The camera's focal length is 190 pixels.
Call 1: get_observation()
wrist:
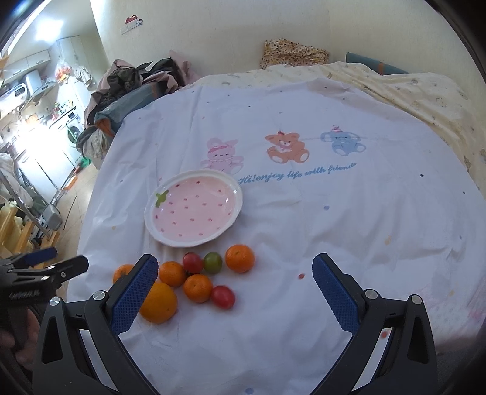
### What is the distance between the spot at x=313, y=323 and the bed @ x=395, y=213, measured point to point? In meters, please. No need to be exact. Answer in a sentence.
Measured point to point, the spot at x=313, y=323 and the bed @ x=395, y=213 are 0.25m apart.

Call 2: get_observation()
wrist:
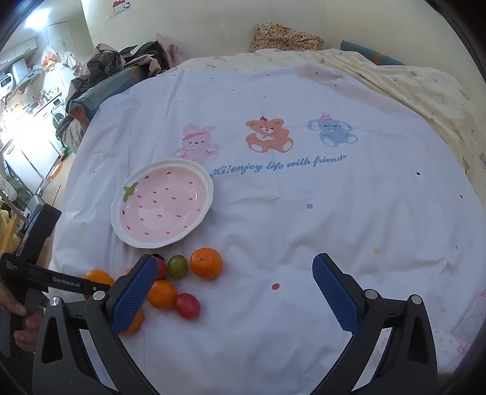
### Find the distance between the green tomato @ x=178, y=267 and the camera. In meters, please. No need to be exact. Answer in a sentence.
The depth at the green tomato @ x=178, y=267 is 0.24m.

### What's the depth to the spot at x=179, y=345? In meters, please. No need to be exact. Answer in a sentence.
The spot at x=179, y=345 sits 0.17m from the camera.

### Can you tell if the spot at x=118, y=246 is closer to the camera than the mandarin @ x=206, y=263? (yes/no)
no

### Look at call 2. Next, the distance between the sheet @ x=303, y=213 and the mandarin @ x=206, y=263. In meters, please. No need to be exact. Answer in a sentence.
From the sheet @ x=303, y=213 to the mandarin @ x=206, y=263 it is 0.16m.

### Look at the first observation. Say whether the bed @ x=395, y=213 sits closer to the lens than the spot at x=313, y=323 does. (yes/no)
no

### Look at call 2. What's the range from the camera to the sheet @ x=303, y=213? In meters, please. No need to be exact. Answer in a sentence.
The distance between the lens and the sheet @ x=303, y=213 is 0.28m.

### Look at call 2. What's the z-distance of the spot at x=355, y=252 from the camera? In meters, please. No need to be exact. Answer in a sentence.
The image puts the spot at x=355, y=252 at a depth of 0.22m.

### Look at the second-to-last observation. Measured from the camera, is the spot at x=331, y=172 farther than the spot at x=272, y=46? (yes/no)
no

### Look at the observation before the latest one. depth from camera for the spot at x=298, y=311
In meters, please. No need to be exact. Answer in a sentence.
The image puts the spot at x=298, y=311 at a depth of 0.20m.

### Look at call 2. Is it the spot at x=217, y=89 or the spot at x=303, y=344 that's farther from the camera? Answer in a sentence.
Between the spot at x=217, y=89 and the spot at x=303, y=344, the more distant from the lens is the spot at x=217, y=89.

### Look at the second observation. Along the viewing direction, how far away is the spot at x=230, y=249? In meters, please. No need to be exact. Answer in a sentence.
The z-distance from the camera to the spot at x=230, y=249 is 0.26m.

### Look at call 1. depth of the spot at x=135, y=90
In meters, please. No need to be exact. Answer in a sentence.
By my estimate, the spot at x=135, y=90 is 0.65m from the camera.

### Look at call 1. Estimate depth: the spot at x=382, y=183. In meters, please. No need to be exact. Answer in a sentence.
Along the camera's viewing axis, the spot at x=382, y=183 is 0.30m out.

